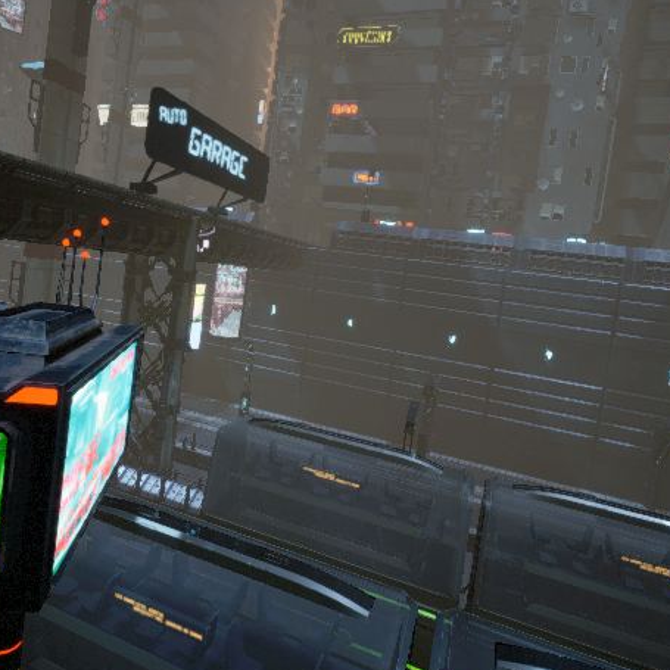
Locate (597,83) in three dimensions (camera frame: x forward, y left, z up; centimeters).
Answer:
(3697, -2090, 2030)

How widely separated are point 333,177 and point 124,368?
3881 cm

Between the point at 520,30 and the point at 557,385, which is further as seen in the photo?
the point at 520,30

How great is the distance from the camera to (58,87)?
881 inches

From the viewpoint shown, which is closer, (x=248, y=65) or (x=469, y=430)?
(x=469, y=430)

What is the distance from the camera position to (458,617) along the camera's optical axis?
1633cm

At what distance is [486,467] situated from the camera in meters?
29.7

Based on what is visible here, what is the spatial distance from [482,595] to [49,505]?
14867 millimetres

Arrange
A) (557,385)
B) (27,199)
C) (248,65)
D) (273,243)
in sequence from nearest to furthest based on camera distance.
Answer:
(27,199) → (273,243) → (557,385) → (248,65)

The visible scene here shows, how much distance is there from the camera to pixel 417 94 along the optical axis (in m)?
38.5

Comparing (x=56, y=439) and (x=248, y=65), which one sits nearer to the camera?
(x=56, y=439)

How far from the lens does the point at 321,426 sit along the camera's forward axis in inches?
1287

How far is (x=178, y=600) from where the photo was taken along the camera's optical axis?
10153 millimetres

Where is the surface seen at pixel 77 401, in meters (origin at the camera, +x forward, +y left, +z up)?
(3.38, 1.87, -0.46)

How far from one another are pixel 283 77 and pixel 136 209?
34.2m

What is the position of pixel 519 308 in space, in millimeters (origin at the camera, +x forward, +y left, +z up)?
(28548, -10867, 1735)

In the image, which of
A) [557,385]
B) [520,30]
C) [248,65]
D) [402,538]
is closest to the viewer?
[402,538]

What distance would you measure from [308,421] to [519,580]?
19.4 m

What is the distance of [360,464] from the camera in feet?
89.1

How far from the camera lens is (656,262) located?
87.7 feet

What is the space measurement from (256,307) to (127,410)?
28.6 meters

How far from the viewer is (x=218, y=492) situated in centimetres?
1617

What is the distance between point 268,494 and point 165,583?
4643 mm
